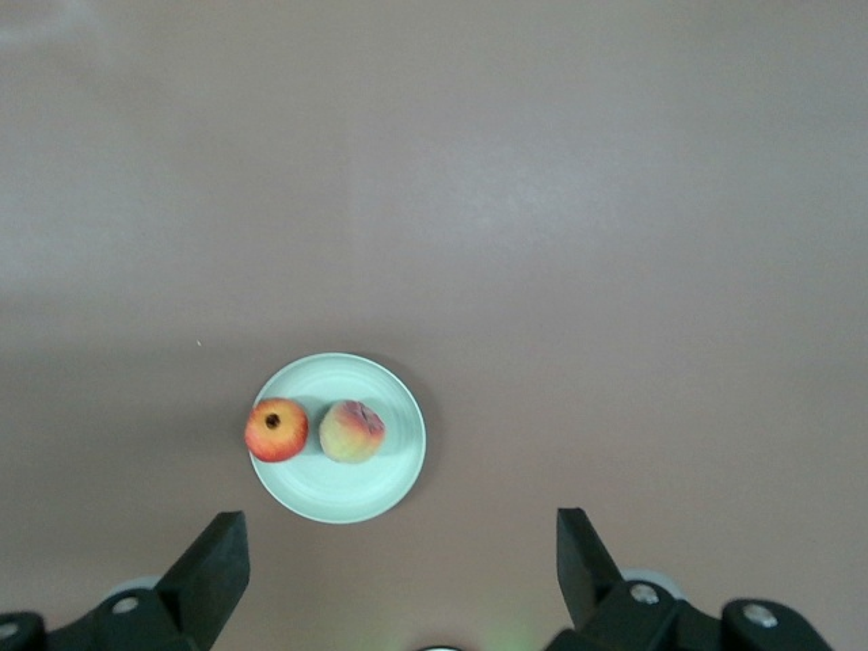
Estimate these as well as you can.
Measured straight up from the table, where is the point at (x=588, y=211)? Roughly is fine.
Its height is 0 mm.
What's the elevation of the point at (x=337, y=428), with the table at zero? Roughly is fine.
It's 66 mm up.
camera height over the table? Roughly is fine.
It's 662 mm up.
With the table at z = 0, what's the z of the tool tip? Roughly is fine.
The drop is 508 mm.
